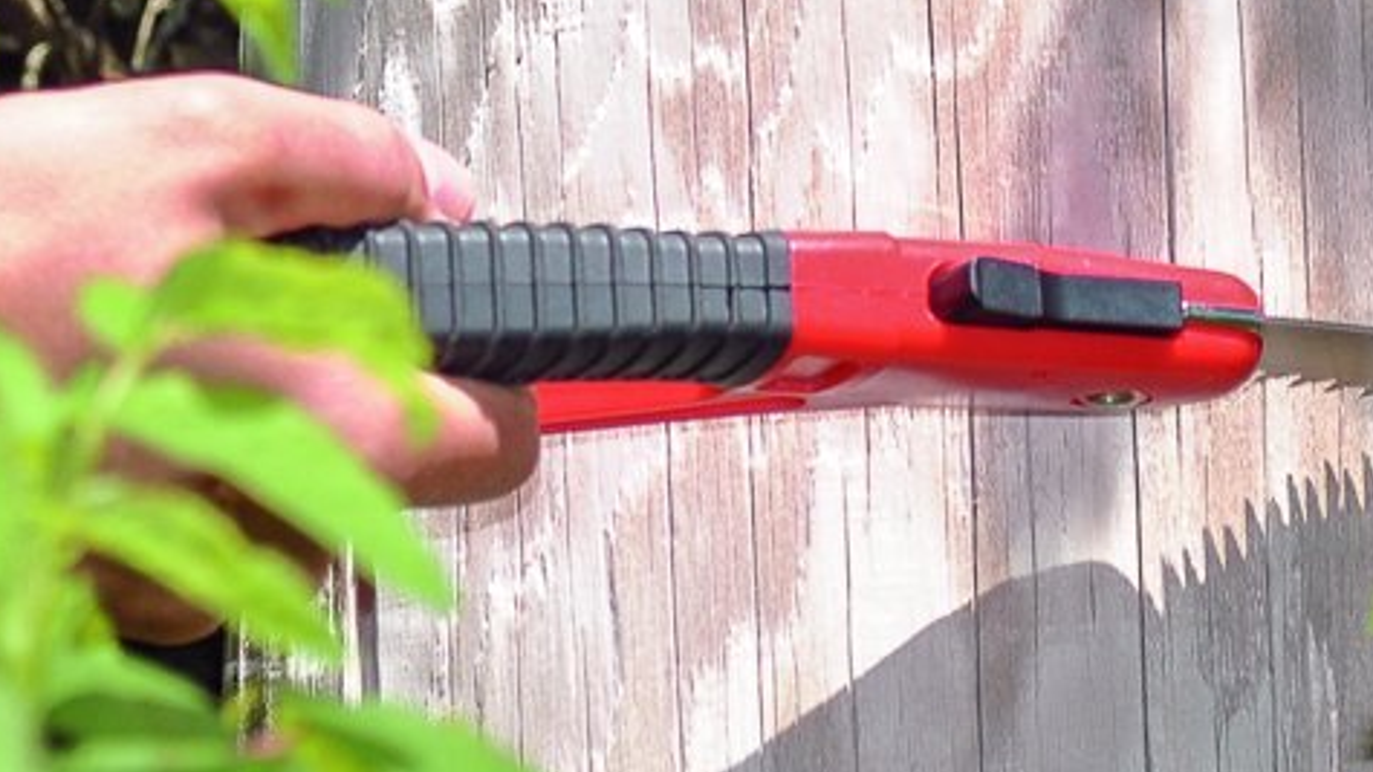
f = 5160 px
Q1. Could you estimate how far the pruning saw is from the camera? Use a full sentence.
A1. The pruning saw lies at roughly 90.4 centimeters from the camera.

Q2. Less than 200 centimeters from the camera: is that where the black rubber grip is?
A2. yep

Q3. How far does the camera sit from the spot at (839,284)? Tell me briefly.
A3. The depth at the spot at (839,284) is 90.6 centimeters.

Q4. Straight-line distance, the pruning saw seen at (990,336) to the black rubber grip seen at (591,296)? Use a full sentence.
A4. The 3D distance between the pruning saw seen at (990,336) and the black rubber grip seen at (591,296) comes to 7.3 centimeters.

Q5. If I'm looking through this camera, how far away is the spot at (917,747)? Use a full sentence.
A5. The camera sees the spot at (917,747) at a depth of 93.2 centimeters.

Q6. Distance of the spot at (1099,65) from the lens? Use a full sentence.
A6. The distance from the camera to the spot at (1099,65) is 94.4 centimeters.

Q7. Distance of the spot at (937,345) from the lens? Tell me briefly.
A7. The spot at (937,345) is at a depth of 90.5 centimeters.

